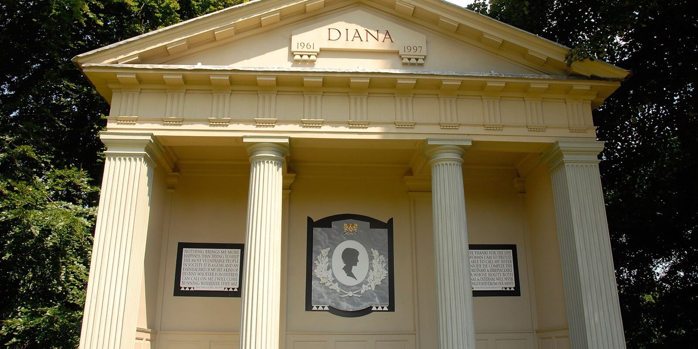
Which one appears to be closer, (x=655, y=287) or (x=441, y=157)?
(x=441, y=157)

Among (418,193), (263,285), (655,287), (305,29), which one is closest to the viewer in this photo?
(263,285)

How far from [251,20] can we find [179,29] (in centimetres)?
140

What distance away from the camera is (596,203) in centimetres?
1002

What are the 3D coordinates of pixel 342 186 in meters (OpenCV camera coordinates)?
(-0.17, 0.28, 12.94)

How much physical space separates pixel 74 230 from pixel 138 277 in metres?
5.31

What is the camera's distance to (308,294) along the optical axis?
12000 millimetres

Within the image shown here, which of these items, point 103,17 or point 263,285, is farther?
point 103,17

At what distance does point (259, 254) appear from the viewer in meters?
9.20

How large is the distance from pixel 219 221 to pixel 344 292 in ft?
11.1

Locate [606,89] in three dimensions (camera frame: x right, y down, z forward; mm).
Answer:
(5150, -1705, 10500)

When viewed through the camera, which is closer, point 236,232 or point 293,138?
point 293,138

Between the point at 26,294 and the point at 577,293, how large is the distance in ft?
44.1

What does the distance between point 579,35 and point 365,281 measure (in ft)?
31.5

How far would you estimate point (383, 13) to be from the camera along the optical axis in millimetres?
11117

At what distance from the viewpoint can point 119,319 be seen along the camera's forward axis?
885 cm

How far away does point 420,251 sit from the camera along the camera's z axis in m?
12.5

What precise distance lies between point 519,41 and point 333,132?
4.22m

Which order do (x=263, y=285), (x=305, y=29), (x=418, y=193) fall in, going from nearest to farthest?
(x=263, y=285), (x=305, y=29), (x=418, y=193)

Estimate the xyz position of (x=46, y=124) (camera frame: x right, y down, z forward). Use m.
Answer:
(-9.23, -1.51, 16.05)

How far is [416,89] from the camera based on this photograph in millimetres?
10391

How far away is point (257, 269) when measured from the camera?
9.12 m

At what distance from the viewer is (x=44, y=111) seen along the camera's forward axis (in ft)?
50.5
